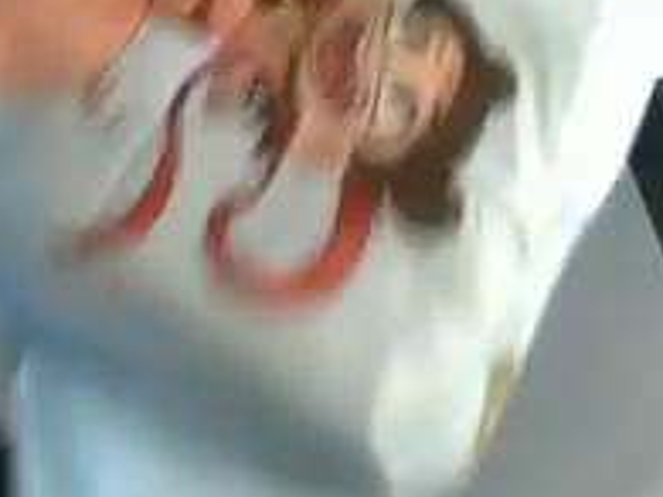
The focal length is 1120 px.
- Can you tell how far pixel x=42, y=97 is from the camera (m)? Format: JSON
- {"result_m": 0.106}
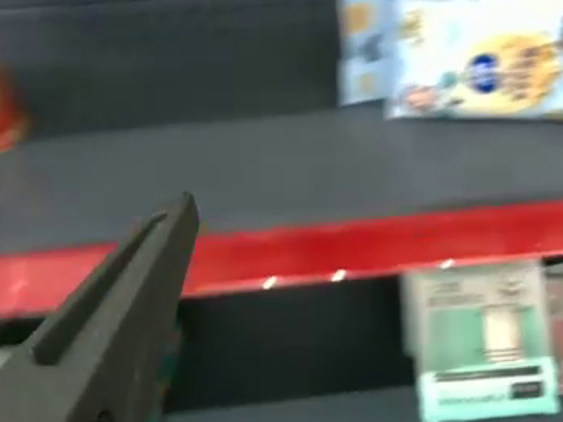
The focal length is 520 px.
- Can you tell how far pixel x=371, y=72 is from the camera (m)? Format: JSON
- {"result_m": 0.448}
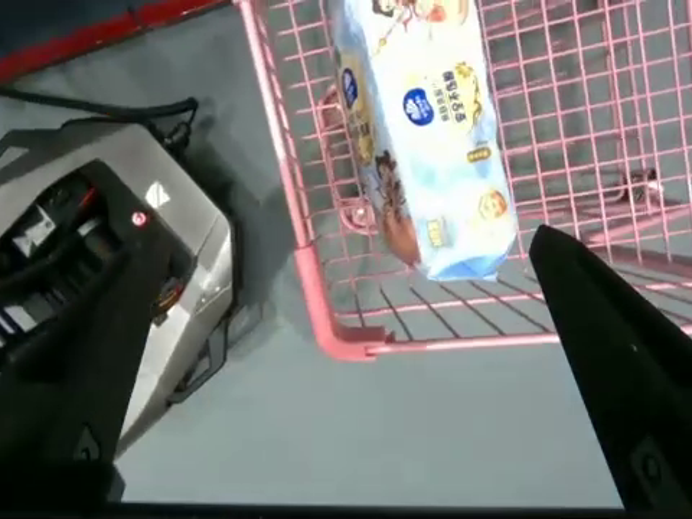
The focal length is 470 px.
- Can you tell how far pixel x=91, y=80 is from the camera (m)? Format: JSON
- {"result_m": 0.985}
